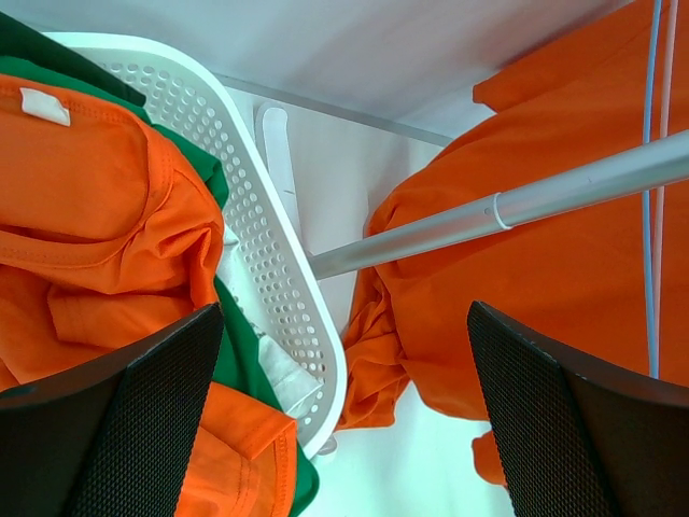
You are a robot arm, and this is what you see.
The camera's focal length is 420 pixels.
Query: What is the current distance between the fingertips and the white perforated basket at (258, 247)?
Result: Looks like 24 centimetres.
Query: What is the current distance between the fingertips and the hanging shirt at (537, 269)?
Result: Looks like 25 centimetres.
